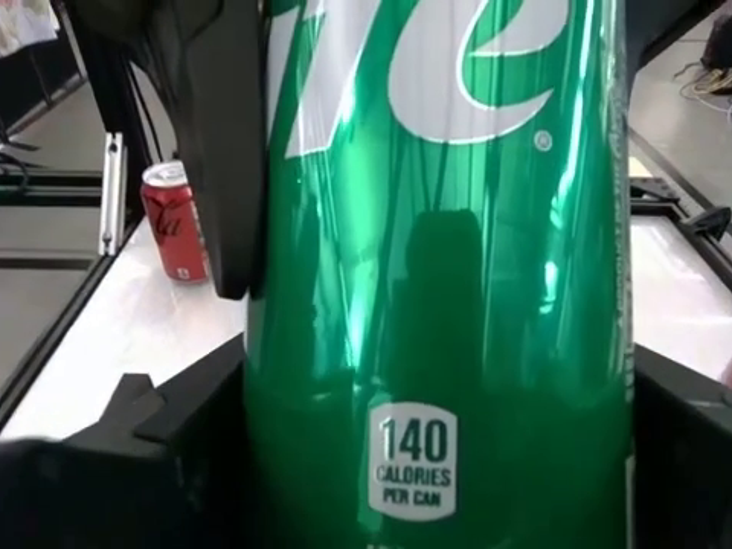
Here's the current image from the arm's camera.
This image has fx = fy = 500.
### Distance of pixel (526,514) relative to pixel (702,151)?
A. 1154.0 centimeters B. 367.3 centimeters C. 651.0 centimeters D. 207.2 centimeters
B

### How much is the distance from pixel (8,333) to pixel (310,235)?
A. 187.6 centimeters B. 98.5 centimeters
A

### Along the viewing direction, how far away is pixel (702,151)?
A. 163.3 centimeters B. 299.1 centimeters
B

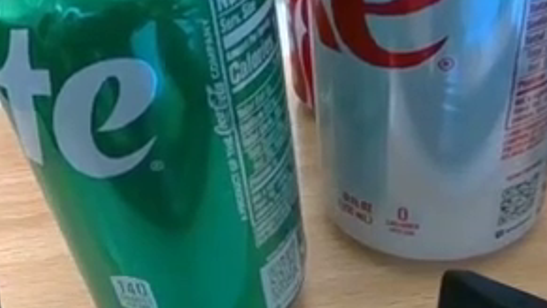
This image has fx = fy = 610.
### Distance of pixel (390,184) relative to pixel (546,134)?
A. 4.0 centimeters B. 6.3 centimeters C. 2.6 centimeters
A

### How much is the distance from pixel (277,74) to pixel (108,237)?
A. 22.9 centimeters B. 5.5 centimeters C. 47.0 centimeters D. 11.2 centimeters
B

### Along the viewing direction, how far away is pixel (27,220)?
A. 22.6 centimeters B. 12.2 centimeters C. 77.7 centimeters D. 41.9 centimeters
A

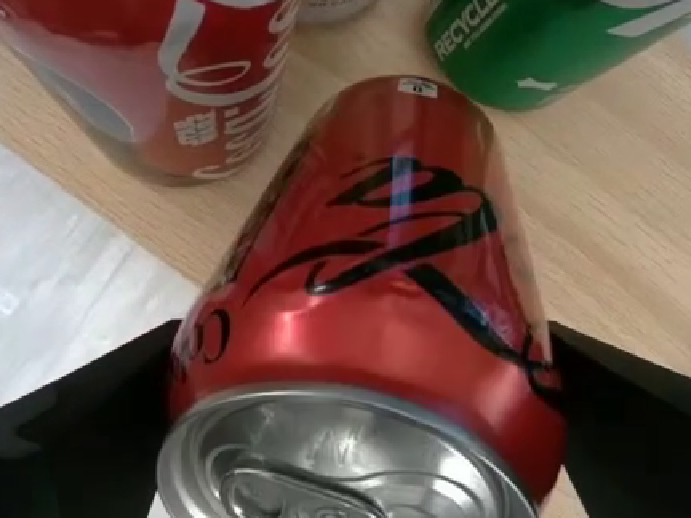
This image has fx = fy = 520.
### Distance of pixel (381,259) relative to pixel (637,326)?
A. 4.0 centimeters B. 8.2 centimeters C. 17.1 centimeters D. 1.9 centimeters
C

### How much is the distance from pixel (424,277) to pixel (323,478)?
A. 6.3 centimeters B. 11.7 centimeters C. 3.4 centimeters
C

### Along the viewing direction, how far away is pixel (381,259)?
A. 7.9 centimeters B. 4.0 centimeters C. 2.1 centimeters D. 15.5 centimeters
A

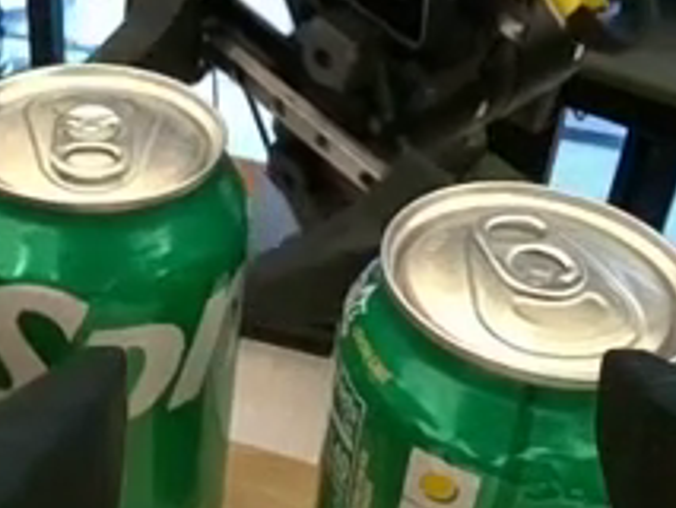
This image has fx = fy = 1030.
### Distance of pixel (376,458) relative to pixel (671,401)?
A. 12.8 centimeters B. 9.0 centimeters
B

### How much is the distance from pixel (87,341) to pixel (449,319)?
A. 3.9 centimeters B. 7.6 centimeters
B

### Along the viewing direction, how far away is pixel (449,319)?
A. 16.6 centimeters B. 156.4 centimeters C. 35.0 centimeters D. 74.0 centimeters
A

